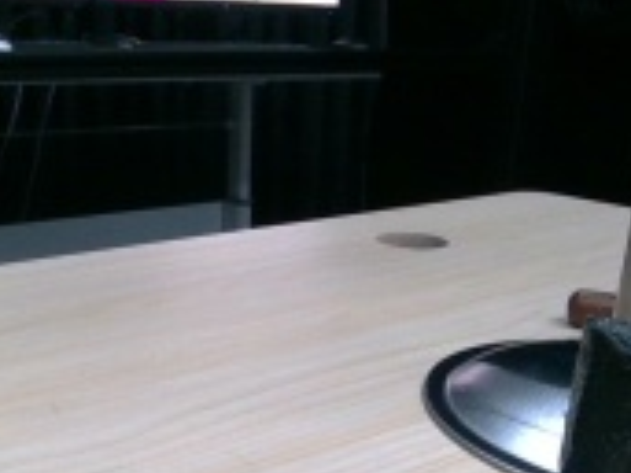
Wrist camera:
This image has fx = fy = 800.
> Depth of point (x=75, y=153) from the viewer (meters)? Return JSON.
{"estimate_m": 1.36}
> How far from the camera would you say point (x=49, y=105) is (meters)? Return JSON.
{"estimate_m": 1.32}
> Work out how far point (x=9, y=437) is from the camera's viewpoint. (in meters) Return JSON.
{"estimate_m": 0.27}
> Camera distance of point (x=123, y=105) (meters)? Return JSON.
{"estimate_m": 1.37}
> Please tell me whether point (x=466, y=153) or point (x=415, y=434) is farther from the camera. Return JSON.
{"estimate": "point (x=466, y=153)"}
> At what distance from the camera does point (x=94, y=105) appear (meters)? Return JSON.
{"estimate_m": 1.36}
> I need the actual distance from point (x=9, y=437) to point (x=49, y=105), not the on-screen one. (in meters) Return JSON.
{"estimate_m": 1.15}
